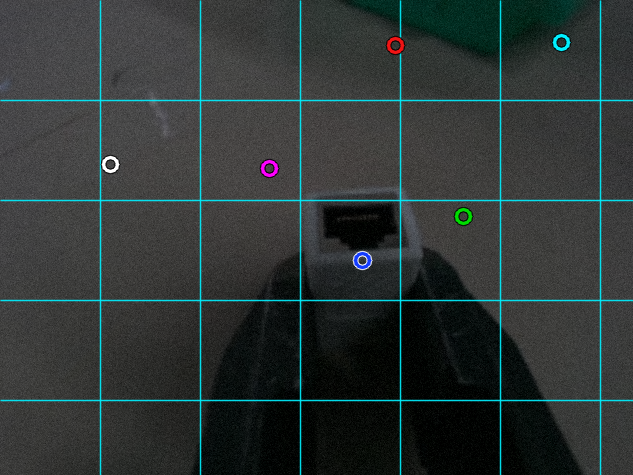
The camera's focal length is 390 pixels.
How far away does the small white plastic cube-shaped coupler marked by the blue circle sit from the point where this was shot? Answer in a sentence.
The distance from the camera to the small white plastic cube-shaped coupler marked by the blue circle is 6.9 cm.

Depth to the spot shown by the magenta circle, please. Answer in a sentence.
From the viewpoint of this photo, the spot shown by the magenta circle is 13.2 cm away.

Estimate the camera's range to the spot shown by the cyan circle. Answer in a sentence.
The depth of the spot shown by the cyan circle is 17.5 cm.

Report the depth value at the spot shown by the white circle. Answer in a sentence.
The spot shown by the white circle appears at a camera distance of 13.8 cm.

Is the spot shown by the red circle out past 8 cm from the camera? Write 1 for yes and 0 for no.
1

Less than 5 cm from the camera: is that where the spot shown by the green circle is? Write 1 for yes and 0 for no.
0

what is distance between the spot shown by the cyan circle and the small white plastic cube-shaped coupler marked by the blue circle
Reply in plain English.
Straight-line distance, the spot shown by the cyan circle to the small white plastic cube-shaped coupler marked by the blue circle: 17.5 cm.

